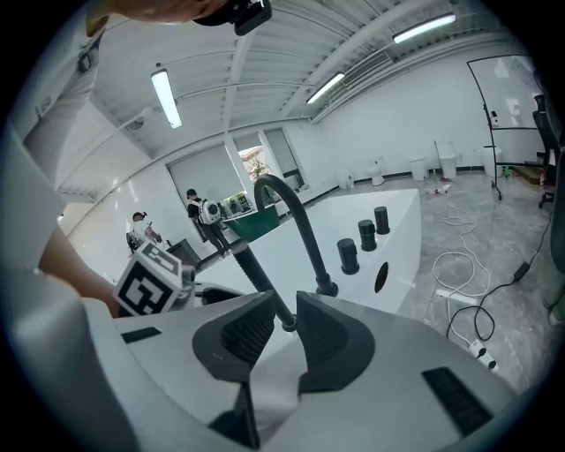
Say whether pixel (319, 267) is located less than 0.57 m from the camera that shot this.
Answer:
yes
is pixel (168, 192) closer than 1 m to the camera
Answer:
no
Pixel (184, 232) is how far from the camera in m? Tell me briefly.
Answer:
Roughly 2.68 m from the viewpoint.
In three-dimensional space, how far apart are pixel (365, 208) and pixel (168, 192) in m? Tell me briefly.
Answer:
Close to 3.70 m.
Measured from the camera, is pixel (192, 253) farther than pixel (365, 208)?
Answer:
yes
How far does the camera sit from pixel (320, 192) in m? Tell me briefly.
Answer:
4.29 m, roughly.
